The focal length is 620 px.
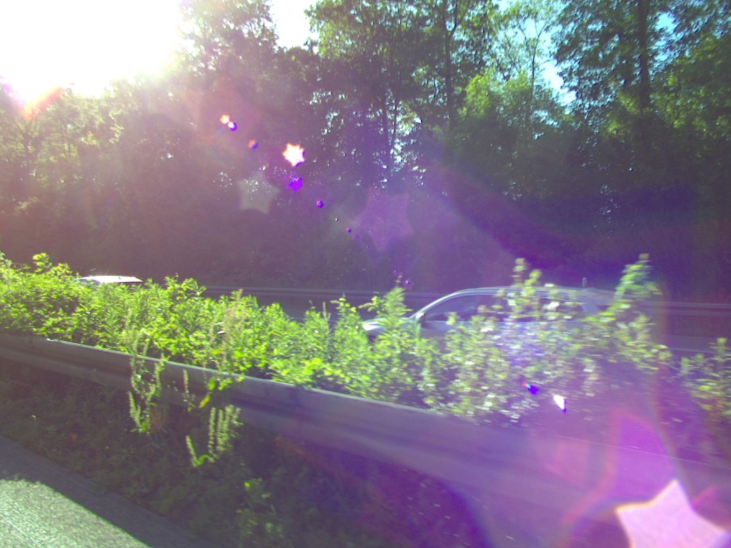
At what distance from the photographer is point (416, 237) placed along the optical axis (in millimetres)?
24283

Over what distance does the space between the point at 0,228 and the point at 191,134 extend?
29592 millimetres

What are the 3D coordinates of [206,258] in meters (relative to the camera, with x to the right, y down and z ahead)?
(-8.65, -0.85, 33.94)

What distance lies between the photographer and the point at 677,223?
683 inches

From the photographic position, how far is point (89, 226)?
44687 mm

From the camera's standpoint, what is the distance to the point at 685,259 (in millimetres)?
17005

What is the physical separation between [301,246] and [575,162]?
12.6 metres

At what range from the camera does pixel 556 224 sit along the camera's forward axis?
20.1 meters

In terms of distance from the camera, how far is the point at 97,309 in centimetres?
717

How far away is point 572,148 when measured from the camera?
24.9 m

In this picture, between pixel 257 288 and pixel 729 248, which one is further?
pixel 257 288

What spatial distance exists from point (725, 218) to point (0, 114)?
65.6 metres

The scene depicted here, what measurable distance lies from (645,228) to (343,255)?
12385 mm

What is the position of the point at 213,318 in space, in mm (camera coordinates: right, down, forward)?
(-1619, 451, 6650)

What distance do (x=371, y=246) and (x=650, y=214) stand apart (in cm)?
1096

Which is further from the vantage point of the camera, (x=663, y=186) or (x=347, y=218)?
(x=347, y=218)

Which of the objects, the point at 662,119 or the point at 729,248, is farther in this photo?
the point at 662,119

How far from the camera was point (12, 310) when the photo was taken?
21.5 ft

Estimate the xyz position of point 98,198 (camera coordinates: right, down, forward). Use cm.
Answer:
(-2007, -559, 4679)

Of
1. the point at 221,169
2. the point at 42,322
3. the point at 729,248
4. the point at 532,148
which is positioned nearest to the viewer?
the point at 42,322

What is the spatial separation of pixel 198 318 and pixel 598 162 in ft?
63.0

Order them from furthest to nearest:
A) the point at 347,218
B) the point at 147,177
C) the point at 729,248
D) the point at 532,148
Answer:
the point at 147,177 > the point at 347,218 > the point at 532,148 > the point at 729,248

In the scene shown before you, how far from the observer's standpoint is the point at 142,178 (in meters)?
36.5
